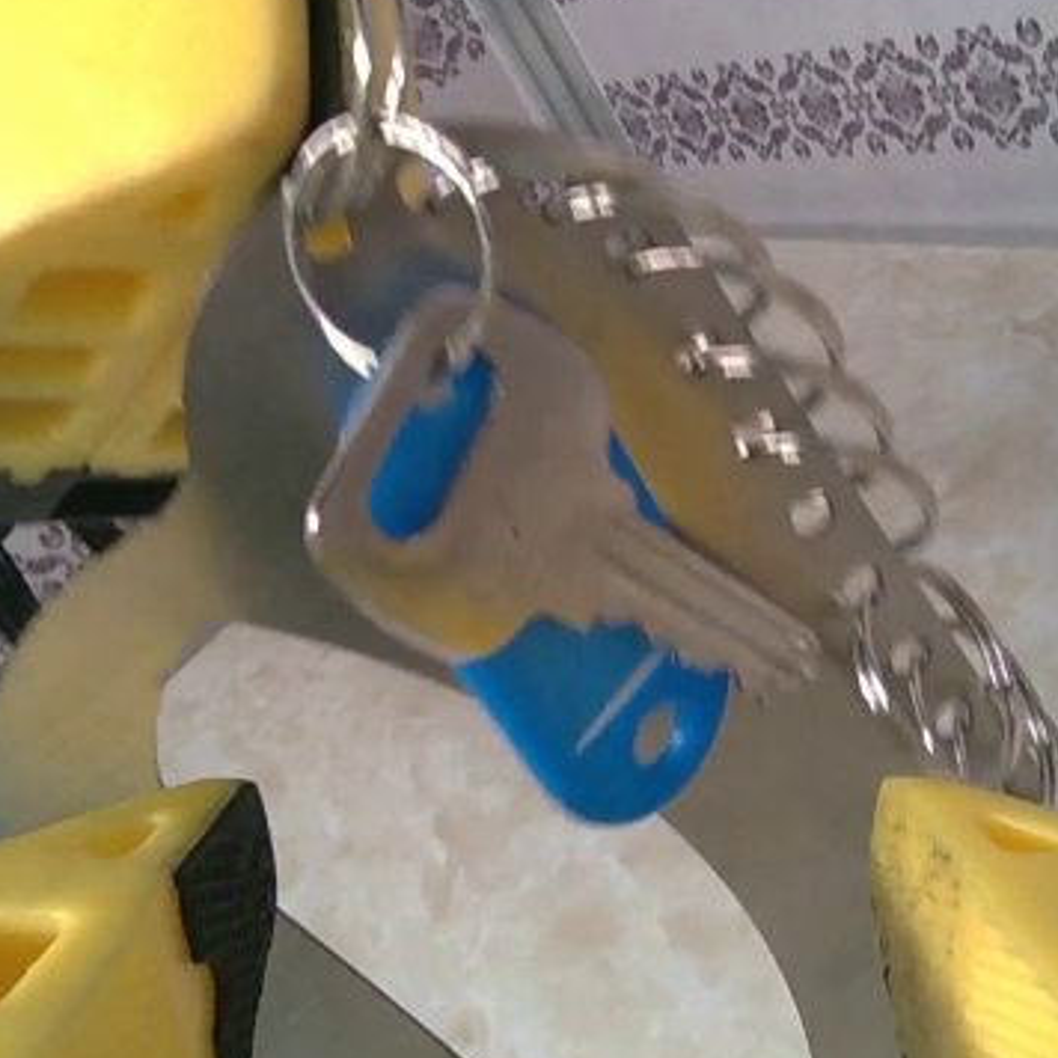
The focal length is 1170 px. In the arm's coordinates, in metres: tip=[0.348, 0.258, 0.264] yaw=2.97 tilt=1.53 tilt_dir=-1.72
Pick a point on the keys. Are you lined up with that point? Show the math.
Keys: pixel (506, 536)
Going straight down, the gripper lands at: (570, 837)
Offset right in the image ≈ 0.008 m (as if seen from straight overhead; perspective puts the point's pixel left of the landing spot)
Offset up in the image ≈ 0.008 m
Image right, in the arm's axes = (cos(yaw), sin(yaw)) = (cos(2.97), sin(2.97)) = (-0.985, 0.171)
Image up, in the arm's axes = (-sin(yaw), cos(yaw)) = (-0.171, -0.985)
Move = offset right × image right + offset up × image up = 0.008 × (-0.985, 0.171) + 0.008 × (-0.171, -0.985) = (-0.009, -0.007) m
Goal = tip + move = (0.348, 0.258) + (-0.009, -0.007) = (0.339, 0.251) m
Distance to move = √((-0.009)² + (-0.007)²) = 0.011 m
Lined up (within 0.02 m)? 0.011 < 0.02, so yes
